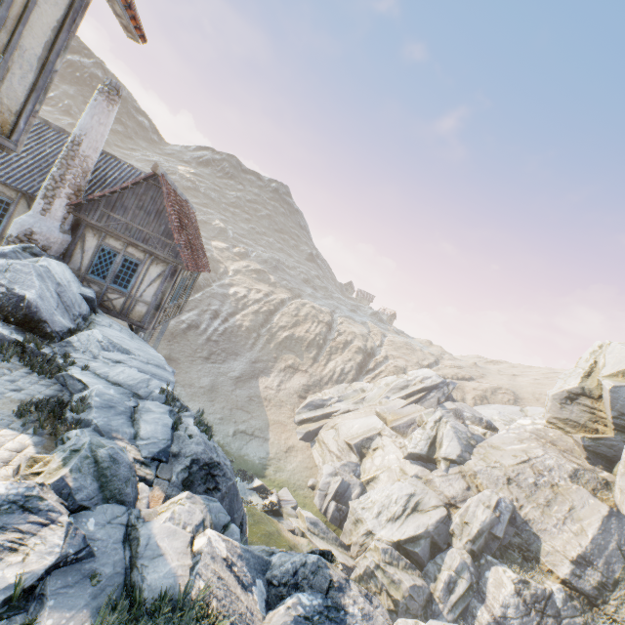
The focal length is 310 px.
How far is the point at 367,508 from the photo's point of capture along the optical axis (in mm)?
20922

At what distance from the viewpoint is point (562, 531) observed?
1781 cm

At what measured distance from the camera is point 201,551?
4.03 m

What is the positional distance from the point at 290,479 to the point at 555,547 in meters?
16.8

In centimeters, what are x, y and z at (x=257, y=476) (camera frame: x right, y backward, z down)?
(-415, -2350, 1230)

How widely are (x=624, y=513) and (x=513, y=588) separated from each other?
807cm

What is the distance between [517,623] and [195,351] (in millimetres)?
32351

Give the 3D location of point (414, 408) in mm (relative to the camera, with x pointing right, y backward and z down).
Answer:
(10149, -31078, 9566)

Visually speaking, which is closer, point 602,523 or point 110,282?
point 110,282

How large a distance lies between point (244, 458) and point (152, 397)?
20.0m

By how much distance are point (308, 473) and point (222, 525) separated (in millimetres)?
23465

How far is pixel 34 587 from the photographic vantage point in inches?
115

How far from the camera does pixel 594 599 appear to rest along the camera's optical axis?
50.8ft

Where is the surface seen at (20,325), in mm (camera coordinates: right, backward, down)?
(-7244, -7766, 328)

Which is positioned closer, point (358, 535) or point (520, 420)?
point (358, 535)

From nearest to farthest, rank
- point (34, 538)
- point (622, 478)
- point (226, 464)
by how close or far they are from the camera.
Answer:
1. point (34, 538)
2. point (226, 464)
3. point (622, 478)

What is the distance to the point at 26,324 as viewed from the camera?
7.79m

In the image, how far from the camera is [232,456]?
24516 mm

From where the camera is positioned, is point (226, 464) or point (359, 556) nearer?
point (226, 464)

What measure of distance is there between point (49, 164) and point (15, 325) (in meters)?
8.77

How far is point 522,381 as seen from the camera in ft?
182

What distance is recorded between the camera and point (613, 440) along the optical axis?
68.2 feet

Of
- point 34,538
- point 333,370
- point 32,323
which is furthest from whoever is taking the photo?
point 333,370
